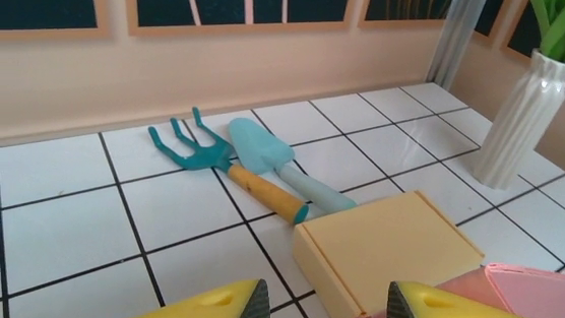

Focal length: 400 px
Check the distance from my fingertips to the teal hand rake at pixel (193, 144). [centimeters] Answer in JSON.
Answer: {"answer_cm": 42.1}
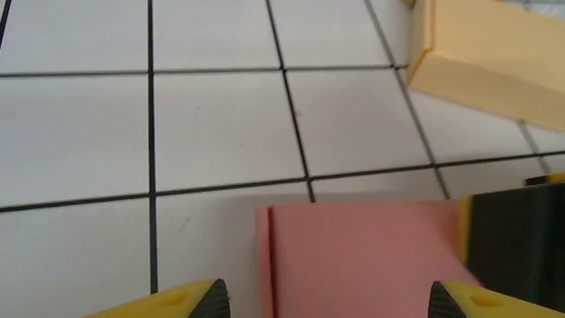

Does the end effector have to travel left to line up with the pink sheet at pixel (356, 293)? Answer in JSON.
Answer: {"answer": false}
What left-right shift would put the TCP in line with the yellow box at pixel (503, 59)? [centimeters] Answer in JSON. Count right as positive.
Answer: {"right_cm": 14.3}
